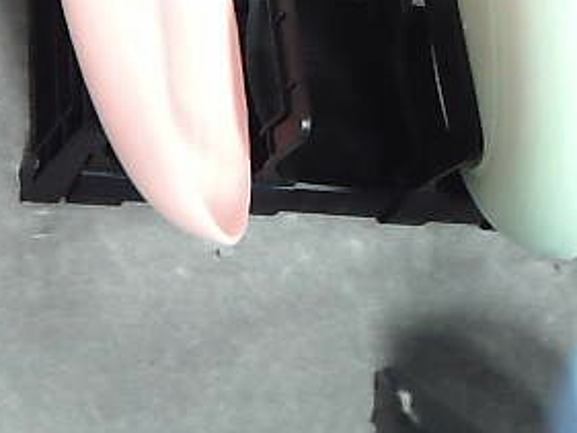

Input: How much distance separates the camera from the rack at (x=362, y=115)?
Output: Roughly 44.9 centimetres from the viewpoint.
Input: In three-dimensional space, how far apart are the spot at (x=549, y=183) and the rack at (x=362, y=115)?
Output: Straight line: 13.0 centimetres.
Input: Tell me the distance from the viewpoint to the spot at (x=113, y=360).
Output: Estimated at 36.2 centimetres.
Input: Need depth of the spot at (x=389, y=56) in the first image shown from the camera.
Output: I'd estimate 45.6 centimetres.
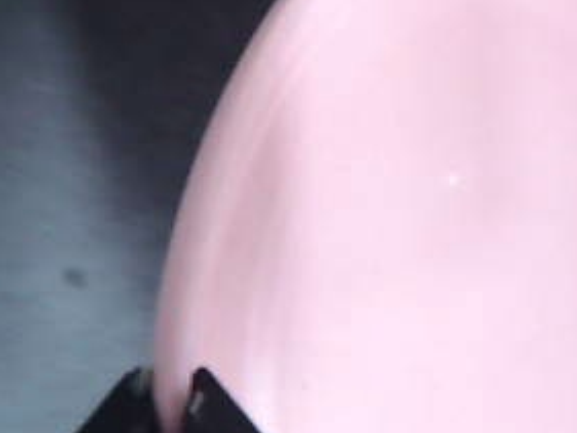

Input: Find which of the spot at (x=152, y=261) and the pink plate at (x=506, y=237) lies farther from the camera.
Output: The spot at (x=152, y=261).
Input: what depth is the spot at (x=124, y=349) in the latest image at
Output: Around 26.0 centimetres.
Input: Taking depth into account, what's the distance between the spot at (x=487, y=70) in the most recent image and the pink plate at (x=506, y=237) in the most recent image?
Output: Straight line: 3.2 centimetres.
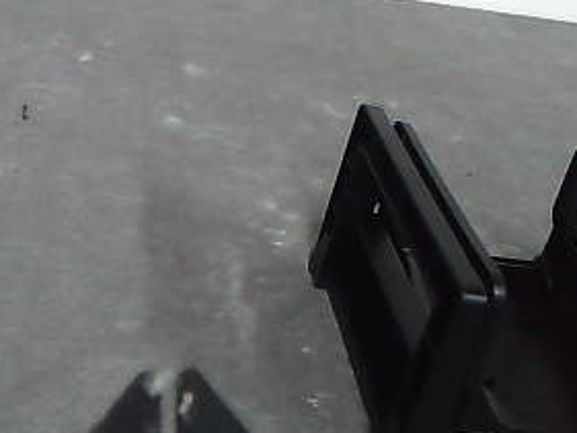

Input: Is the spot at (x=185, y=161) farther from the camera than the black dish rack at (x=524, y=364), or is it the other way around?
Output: The more distant is the spot at (x=185, y=161).
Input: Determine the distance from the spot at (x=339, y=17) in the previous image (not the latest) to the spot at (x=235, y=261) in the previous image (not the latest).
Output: Estimated: 4.4 centimetres.
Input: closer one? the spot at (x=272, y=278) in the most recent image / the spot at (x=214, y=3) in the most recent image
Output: Closer: the spot at (x=272, y=278) in the most recent image
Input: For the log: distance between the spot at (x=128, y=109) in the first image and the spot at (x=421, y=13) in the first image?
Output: About 25.9 centimetres apart.
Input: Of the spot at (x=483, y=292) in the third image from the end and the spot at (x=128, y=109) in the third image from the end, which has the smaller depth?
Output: The spot at (x=128, y=109) in the third image from the end is closer to the camera.
